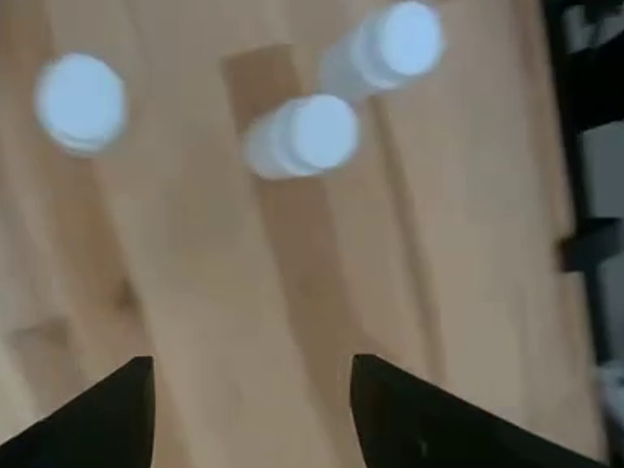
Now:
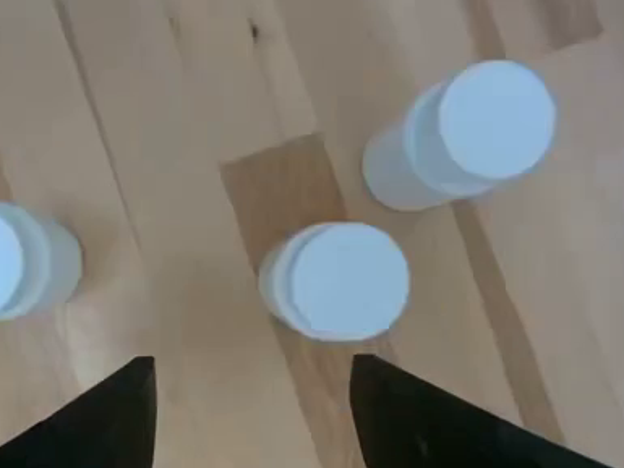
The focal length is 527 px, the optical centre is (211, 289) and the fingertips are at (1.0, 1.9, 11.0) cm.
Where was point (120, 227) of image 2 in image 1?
[142, 91]
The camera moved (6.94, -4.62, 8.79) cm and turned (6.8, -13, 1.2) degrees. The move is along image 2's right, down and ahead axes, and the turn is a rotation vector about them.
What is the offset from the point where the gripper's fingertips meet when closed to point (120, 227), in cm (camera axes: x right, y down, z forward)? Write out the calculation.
Same point in image 1: (142, 91)
Lens distortion: small
With the camera's turn undone = (142, 91) rotated by (-6.8, 13, -1.2) degrees = (259, 161)
Parallax in x = 259 - 120 = 139 px
Pixels from centre = 259 - 211 = 48 px
Depth = (focal length * move right - pixels from centre * move ahead) / parallax = (527 * 6.94 - 48 * 8.79) / 139 = (3657.38 - 421.92) / 139 = 3235.46 / 139 = 23.3 cm
Right of the camera = (x - centre x) * depth / focal length = (120 - 211) * 23.3 / 527 = -4.0 cm
Down from the camera = (y - centre y) * depth / focal length = (227 - 289) * 23.3 / 527 = -2.7 cm
From the fingertips = (right, down, depth) - fingertips = (-4.0, -2.7, 23.3) - (1.0, 1.9, 11.0) = (-5.0, -4.6, 12.3) cm
Is that point where the fingertips would close? no
